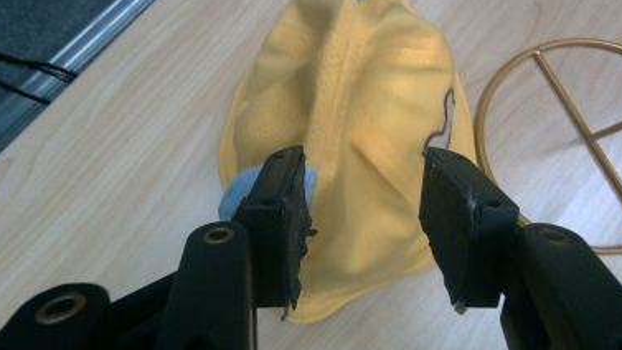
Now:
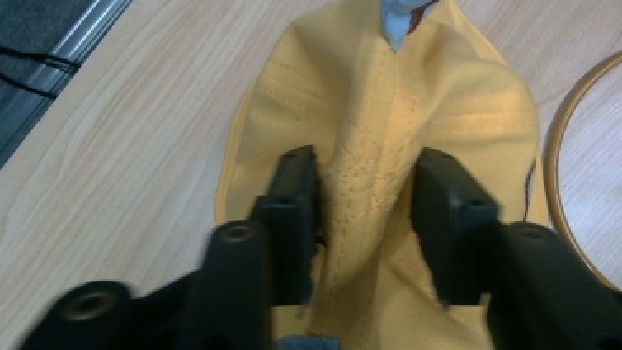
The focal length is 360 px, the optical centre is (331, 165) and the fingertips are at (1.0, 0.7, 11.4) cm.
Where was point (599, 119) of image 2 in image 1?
[514, 97]
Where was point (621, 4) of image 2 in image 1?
[528, 18]
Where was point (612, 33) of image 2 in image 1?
[523, 38]
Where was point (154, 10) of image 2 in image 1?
[178, 3]
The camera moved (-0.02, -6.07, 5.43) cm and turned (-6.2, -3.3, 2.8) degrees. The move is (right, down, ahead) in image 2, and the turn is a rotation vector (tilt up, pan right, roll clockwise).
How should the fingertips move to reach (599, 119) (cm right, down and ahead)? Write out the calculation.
In image 1: (514, 97)
Lens distortion: small
With the camera's turn undone = (514, 97) rotated by (6.2, 3.3, -2.8) degrees = (542, 43)
Disparity in y = 43 - 119 = -76 px
Pixels from centre = 43 - 165 = -122 px
Depth = (focal length · move down - pixels from centre · move ahead) / disparity = (360 · (-6.07) - (-122) · 5.43) / (-76) = (-2185.2 - (-662.46)) / (-76) = -1522.74 / (-76) = 20.0 cm
Right of the camera ≈ 15.1 cm
Down from the camera ≈ -2.6 cm
From the fingertips = (right, down, depth) - fingertips = (15.1, -2.6, 20.0) - (1.0, 0.7, 11.4) = (14.1, -3.3, 8.6) cm
If I closed now, would that point be between the fingertips? no
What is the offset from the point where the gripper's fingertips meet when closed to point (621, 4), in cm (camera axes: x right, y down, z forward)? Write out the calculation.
In image 1: (528, 18)
Lens distortion: small
With the camera's turn undone = (528, 18) rotated by (6.2, 3.3, -2.8) degrees = (559, -47)
Disparity in x = 559 - 621 = -62 px
Pixels from centre = 559 - 331 = 228 px
Depth = (focal length · move right - pixels from centre · move ahead) / disparity = (360 · (-0.02) - 228 · 5.43) / (-62) = (-7.2 - 1238.04) / (-62) = -1245.24 / (-62) = 20.1 cm
Right of the camera ≈ 16.3 cm
Down from the camera ≈ -9.2 cm
From the fingertips = (right, down, depth) - fingertips = (16.3, -9.2, 20.1) - (1.0, 0.7, 11.4) = (15.3, -9.9, 8.7) cm
If I closed now, would that point be between the fingertips? no
